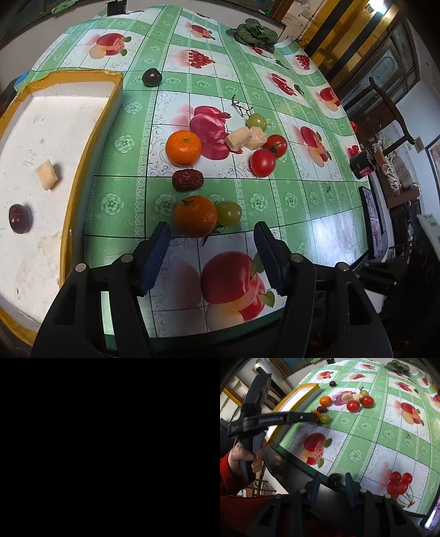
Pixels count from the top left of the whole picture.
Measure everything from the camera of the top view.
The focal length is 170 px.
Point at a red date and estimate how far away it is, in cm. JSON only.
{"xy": [188, 181], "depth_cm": 15.2}
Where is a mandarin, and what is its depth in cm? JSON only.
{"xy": [195, 216], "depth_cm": 12.5}
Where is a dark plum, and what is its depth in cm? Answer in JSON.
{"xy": [152, 78], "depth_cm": 19.6}
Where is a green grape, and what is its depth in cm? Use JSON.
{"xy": [228, 214], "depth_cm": 14.6}
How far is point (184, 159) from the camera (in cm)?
15.4
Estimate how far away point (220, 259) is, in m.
0.146
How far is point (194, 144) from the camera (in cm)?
15.5
